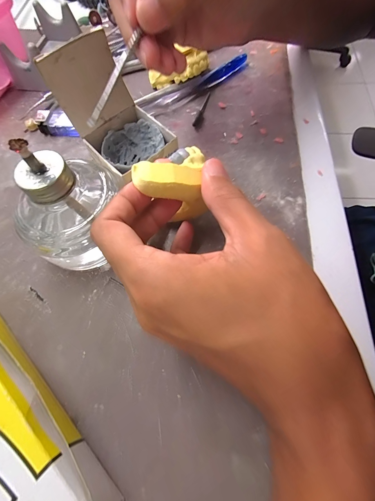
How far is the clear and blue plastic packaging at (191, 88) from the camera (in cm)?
25.4
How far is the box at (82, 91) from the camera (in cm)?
18.5
